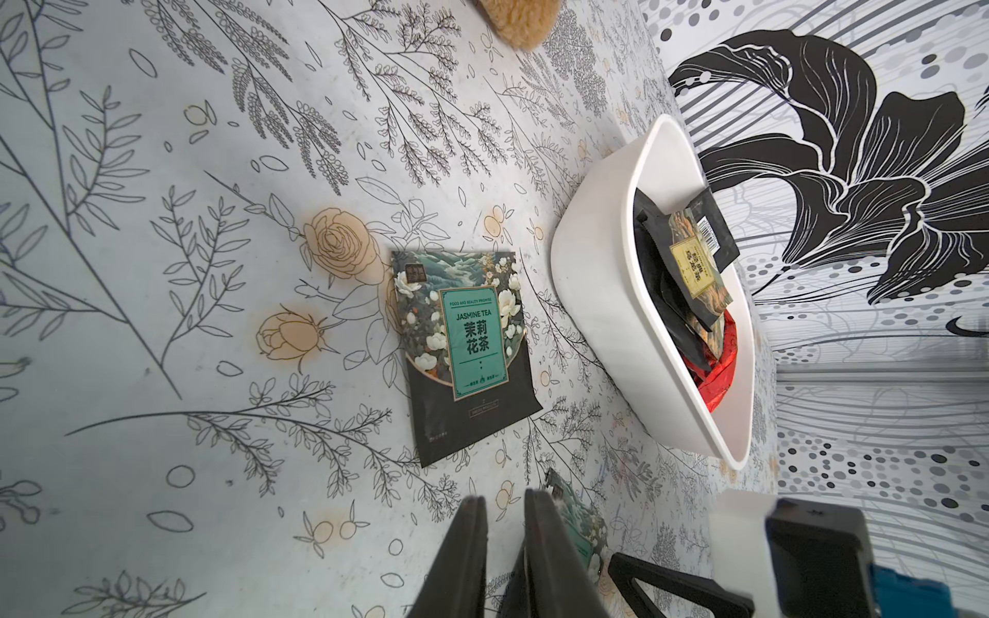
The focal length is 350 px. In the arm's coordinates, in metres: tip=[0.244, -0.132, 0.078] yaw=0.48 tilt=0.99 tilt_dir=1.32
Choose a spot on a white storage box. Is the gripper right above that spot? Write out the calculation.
White storage box: pixel (599, 281)
Going straight down, the gripper lands at: (383, 469)
Gap right in the picture ≈ 0.103 m
Gap up in the picture ≈ 0.086 m
Picture right, in the arm's axes = (cos(yaw), sin(yaw)) = (cos(0.48), sin(0.48)) = (0.887, 0.462)
Picture up, in the arm's axes = (-sin(yaw), cos(yaw)) = (-0.462, 0.887)
Move = gap right × picture right + gap up × picture up = 0.103 × (0.887, 0.462) + 0.086 × (-0.462, 0.887) = (0.052, 0.124) m
Goal = tip + move = (0.244, -0.132) + (0.052, 0.124) = (0.296, -0.008) m
Distance to move = √(0.052² + 0.124²) = 0.134 m
Lined up (within 0.02 m)? 0.134 ≥ 0.02, so no
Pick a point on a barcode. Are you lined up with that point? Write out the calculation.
Barcode: pixel (705, 230)
Going straight down, the gripper lands at: (383, 469)
Gap right in the picture ≈ 0.246 m
Gap up in the picture ≈ 0.153 m
Picture right, in the arm's axes = (cos(yaw), sin(yaw)) = (cos(0.48), sin(0.48)) = (0.887, 0.462)
Picture up, in the arm's axes = (-sin(yaw), cos(yaw)) = (-0.462, 0.887)
Move = gap right × picture right + gap up × picture up = 0.246 × (0.887, 0.462) + 0.153 × (-0.462, 0.887) = (0.148, 0.249) m
Goal = tip + move = (0.244, -0.132) + (0.148, 0.249) = (0.392, 0.117) m
Distance to move = √(0.148² + 0.249²) = 0.290 m
Lined up (within 0.02 m)? 0.290 ≥ 0.02, so no
